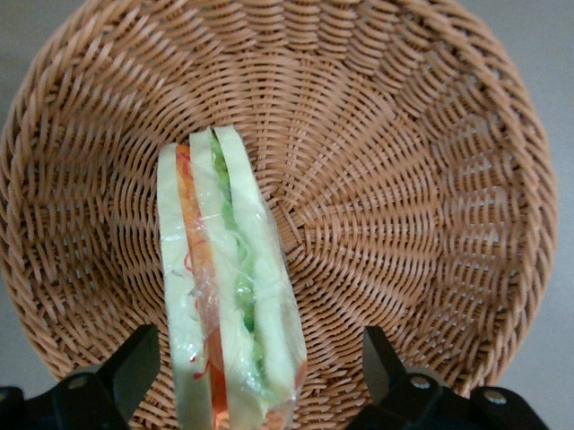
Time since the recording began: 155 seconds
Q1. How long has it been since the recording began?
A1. 155 seconds

Q2. What distance is pixel (163, 120) from the camera at in cm? Number only.
A2. 21

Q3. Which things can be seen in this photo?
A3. wicker basket, wrapped sandwich, black gripper fingers

Q4. The sandwich at (229, 296) vs pixel (486, 305), which is nearer the lens?
A4. sandwich at (229, 296)

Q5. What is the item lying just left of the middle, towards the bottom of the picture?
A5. a wrapped sandwich

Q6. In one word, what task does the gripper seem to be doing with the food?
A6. picking

Q7. depth from camera for pixel (549, 367)
(in cm) Number only.
A7. 25

